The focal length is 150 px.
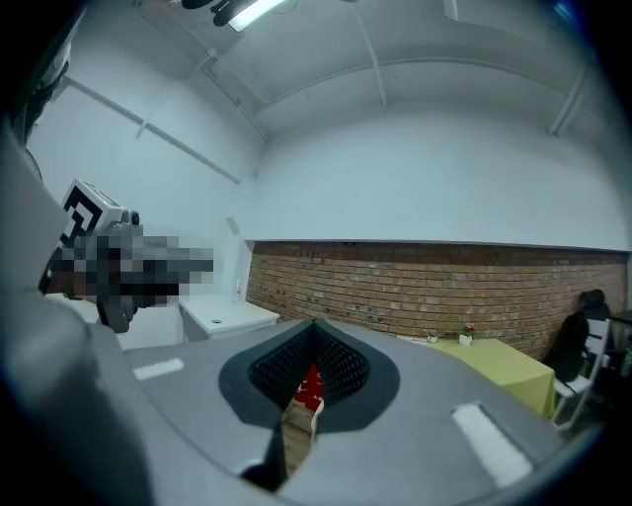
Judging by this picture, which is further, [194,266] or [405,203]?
[405,203]

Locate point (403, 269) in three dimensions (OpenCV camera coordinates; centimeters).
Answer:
(63.8, 15.5, 100.9)

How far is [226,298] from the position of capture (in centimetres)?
132.2

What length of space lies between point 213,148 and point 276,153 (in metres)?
0.799

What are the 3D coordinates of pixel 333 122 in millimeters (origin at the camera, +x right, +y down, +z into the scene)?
(192, -1500, 1458)

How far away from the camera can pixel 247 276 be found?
171.1cm

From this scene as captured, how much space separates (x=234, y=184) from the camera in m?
1.610

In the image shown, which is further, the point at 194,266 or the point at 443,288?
the point at 443,288

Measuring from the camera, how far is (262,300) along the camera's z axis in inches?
60.44

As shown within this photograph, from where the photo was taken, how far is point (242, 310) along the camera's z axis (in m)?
1.081

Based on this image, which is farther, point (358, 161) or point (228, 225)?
point (228, 225)

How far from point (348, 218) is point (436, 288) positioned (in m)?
0.836

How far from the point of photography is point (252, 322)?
89.6cm

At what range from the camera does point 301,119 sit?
1665 millimetres

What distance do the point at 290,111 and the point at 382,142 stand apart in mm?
1342

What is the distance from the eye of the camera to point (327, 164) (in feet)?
4.408

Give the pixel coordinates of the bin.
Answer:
(314, 436)

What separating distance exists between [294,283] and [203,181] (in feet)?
4.743
